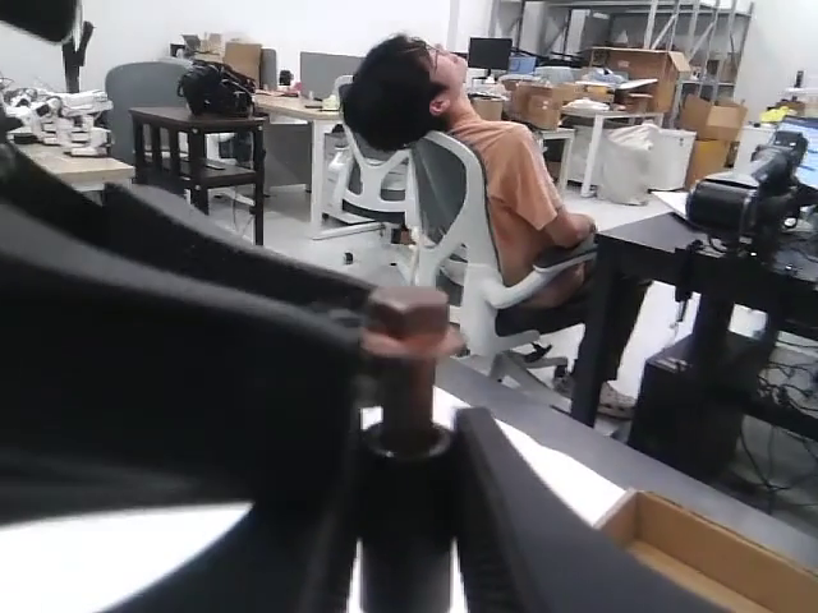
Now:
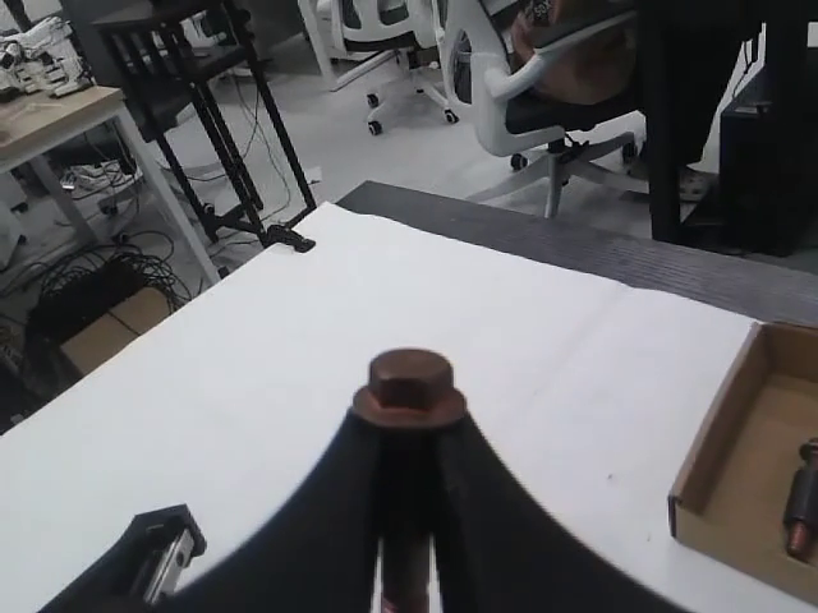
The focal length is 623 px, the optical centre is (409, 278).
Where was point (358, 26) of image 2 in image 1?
[359, 193]
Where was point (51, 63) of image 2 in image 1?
[80, 126]
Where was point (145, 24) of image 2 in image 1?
[178, 125]
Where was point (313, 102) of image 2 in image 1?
[294, 242]
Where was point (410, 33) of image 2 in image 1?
[402, 214]
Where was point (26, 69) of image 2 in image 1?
[55, 123]
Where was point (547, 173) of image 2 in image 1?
[487, 366]
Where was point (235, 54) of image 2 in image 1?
[246, 176]
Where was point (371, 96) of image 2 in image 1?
[348, 254]
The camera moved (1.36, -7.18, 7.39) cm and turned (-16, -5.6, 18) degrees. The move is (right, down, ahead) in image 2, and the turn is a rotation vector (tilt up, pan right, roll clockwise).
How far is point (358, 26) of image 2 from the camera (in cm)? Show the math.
Match in image 1: (359, 193)
Lens distortion: small
Without the rotation = (359, 193) rotated by (16, 5.6, -18) degrees = (364, 20)
Shift in x = 364 − 358 = 6 px, too small to triangulate
Estimated depth ≈ 274.8 cm
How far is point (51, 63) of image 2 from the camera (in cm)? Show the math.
Match in image 1: (80, 126)
Lens distortion: small
Without the rotation = (80, 126) rotated by (16, 5.6, -18) degrees = (70, 49)
Shift in x = 70 − 51 = 19 px
Pixels from centre = 70 − 409 = -339 px
Depth = (focal length × move right − pixels from centre × move ahead) / shift = (623 × 1.36 − (-339) × 7.39) / 19 = (847.28 − (-2505.21)) / 19 = 3352.49 / 19 = 176.4 cm
